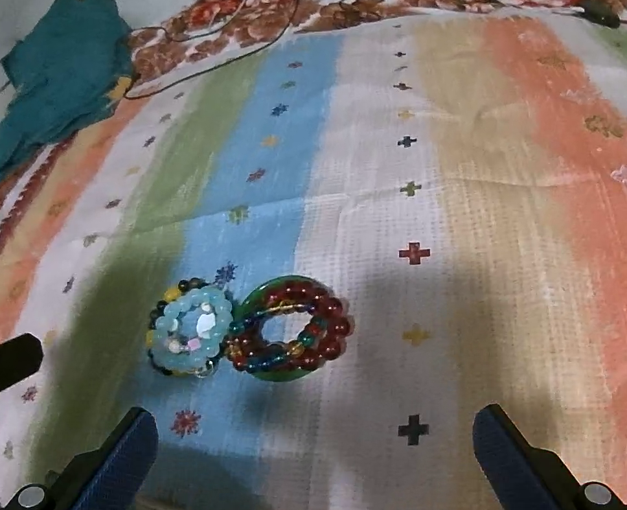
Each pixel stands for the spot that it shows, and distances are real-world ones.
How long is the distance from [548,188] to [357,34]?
0.42m

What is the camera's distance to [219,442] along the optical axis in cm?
21.4

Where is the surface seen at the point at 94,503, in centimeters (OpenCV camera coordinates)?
(-4.8, 5.2, 6.4)

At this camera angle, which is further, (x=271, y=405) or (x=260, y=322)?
(x=260, y=322)

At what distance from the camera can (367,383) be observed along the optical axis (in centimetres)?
21.1

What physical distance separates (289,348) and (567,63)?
1.480 feet

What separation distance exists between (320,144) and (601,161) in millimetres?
251

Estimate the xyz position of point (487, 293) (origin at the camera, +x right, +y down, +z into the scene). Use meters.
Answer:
(0.104, 0.021, 0.223)

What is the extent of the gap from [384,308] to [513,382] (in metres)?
0.09

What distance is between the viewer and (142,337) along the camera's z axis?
284 mm

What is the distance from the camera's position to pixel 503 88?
35.6cm

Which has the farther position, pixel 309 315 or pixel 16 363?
pixel 309 315

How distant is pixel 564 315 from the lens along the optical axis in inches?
7.80

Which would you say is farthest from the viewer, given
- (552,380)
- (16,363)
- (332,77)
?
(332,77)

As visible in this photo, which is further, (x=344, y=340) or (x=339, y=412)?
(x=344, y=340)

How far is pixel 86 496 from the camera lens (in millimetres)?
62

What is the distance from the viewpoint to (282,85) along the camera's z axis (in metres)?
0.48

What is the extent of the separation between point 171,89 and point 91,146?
16.5 centimetres

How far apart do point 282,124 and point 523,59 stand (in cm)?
29.8

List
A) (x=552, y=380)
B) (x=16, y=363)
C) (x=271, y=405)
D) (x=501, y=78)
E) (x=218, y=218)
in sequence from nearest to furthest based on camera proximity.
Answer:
1. (x=16, y=363)
2. (x=552, y=380)
3. (x=271, y=405)
4. (x=218, y=218)
5. (x=501, y=78)

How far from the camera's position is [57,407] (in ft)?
0.85

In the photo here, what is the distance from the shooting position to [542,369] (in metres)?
0.18

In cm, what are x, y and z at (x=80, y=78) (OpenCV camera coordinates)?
(-50.1, -40.0, 70.0)
